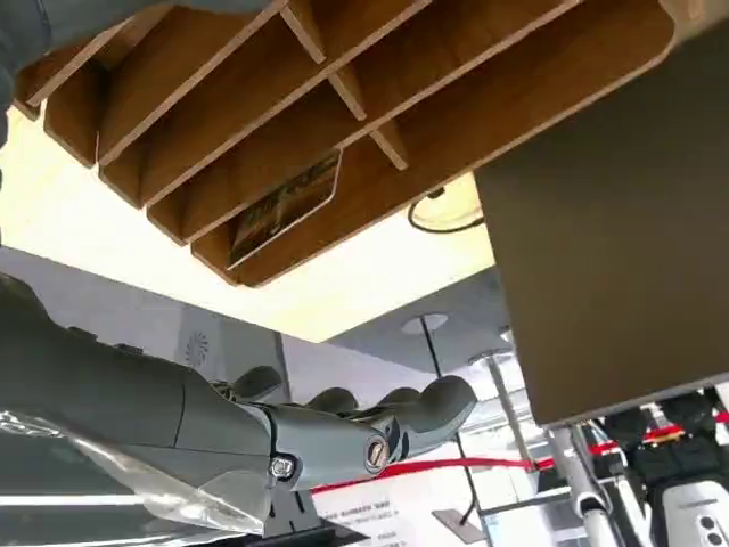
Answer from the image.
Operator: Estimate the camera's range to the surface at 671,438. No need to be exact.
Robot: roughly 60 inches
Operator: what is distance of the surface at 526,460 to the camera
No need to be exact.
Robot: roughly 118 inches
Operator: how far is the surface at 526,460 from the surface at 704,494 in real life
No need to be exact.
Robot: roughly 66 inches
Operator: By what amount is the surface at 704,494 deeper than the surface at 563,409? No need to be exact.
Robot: roughly 46 inches
